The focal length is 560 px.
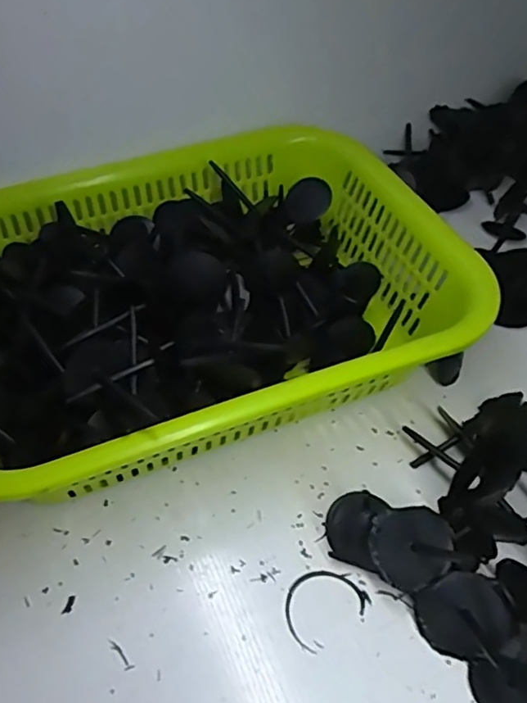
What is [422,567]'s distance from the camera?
0.33m

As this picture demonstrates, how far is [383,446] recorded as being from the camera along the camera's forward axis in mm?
401

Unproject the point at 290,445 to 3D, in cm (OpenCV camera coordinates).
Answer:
(1.6, 6.5, 39.6)

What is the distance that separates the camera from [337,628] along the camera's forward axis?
1.069ft

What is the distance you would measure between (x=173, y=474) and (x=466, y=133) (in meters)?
0.44

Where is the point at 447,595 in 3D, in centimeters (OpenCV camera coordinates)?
(9.8, 13.3, 32.2)

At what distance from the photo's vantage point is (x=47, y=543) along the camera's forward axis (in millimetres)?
340

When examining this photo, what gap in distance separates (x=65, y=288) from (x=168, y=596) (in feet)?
0.65

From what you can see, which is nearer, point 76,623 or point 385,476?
point 76,623

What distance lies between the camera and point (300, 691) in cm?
30.5

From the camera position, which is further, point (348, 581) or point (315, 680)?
point (348, 581)

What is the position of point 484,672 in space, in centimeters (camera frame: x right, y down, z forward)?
(11.5, 17.0, 31.6)

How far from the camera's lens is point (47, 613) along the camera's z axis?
0.32 metres

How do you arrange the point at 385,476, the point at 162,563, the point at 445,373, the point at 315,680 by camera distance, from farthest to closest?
the point at 445,373, the point at 385,476, the point at 162,563, the point at 315,680

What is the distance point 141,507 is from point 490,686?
8.47 inches

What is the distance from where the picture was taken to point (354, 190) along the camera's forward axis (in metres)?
0.48

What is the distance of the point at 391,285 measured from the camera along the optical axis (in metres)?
0.45

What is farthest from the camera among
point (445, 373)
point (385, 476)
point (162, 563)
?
point (445, 373)

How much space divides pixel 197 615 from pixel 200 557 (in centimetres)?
3.3

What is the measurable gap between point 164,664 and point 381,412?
8.64 inches

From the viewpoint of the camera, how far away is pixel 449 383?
438mm

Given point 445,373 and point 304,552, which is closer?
point 304,552

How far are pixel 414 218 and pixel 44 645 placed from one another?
0.37 m
